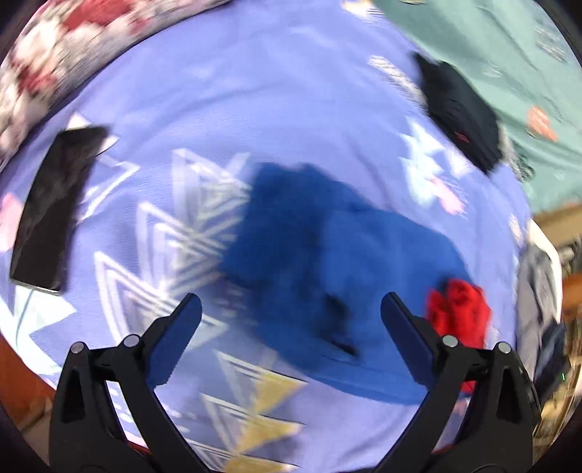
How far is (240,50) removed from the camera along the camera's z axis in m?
0.212

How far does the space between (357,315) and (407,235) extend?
0.103 m

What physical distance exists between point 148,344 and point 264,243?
9.6cm

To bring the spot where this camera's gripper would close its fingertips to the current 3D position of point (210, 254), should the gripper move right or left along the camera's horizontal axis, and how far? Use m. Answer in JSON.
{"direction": "left", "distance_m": 0.060}

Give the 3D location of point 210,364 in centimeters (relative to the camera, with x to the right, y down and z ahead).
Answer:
(-5.5, 9.0, 12.6)

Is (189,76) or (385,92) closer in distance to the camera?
(189,76)

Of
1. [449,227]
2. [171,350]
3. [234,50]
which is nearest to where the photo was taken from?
[171,350]

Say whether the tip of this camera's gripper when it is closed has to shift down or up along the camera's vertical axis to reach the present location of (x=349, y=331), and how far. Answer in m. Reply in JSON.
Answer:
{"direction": "down", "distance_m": 0.038}

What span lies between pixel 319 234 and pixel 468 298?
19.8 centimetres

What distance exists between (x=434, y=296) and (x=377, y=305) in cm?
11.4

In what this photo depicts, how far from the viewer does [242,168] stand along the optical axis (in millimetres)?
184

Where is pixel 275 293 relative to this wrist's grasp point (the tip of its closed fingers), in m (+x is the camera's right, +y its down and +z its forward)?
(-0.009, 0.005, 0.009)

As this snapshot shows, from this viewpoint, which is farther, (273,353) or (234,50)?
(234,50)

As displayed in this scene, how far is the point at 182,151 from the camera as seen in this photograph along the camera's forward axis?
0.165 meters

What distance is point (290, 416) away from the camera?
12.9cm

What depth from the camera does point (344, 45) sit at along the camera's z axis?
273mm

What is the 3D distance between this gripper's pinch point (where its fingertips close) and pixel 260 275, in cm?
2.2

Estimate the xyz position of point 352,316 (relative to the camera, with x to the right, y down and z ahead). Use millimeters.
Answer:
(44, 61, 148)

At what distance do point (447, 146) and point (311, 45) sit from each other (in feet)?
0.984

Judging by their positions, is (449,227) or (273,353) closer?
(273,353)

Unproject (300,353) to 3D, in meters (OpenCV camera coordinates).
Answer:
(0.006, 0.081, 0.132)

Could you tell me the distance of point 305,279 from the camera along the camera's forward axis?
0.473ft

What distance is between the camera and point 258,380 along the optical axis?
13.4 cm

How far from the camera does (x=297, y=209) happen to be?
0.149 metres

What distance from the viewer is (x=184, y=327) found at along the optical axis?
0.085 meters

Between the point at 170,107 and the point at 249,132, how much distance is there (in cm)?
8.6

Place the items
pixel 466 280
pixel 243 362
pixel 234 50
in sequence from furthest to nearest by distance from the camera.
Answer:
pixel 466 280
pixel 234 50
pixel 243 362
